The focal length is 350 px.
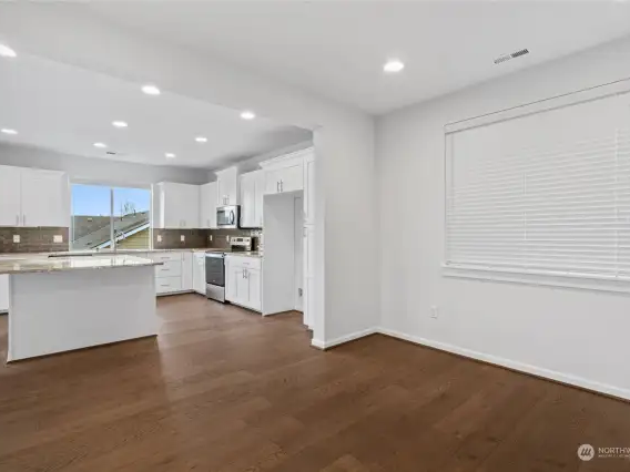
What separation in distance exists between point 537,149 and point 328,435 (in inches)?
115

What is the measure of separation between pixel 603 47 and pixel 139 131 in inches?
203

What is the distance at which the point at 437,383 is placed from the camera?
9.93 feet

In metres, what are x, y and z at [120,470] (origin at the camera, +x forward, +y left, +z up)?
(1.87, 1.05, -1.26)

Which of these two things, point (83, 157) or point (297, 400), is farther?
point (83, 157)

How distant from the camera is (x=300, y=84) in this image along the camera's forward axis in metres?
3.47

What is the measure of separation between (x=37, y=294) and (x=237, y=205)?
3.42m

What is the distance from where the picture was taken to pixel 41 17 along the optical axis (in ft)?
6.92

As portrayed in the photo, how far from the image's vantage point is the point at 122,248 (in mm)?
7064

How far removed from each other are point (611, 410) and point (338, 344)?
2342 mm

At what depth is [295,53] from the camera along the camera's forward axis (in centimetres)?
287

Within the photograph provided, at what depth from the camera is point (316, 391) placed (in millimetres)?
2855

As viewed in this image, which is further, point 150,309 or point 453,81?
point 150,309

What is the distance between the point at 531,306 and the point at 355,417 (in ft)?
6.31

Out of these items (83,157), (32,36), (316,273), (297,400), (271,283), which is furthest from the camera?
(83,157)

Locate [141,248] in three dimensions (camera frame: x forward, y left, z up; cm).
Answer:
(734, 367, -27)

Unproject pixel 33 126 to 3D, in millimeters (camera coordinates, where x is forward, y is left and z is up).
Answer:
(4618, 3775, 1466)

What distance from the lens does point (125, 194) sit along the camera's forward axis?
7147mm

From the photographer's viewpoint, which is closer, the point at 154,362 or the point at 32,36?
the point at 32,36

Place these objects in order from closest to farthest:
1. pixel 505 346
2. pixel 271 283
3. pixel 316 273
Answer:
pixel 505 346, pixel 316 273, pixel 271 283

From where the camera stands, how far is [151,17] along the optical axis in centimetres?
234

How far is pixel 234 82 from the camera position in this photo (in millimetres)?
3057

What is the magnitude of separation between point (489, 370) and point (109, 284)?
4.12 m
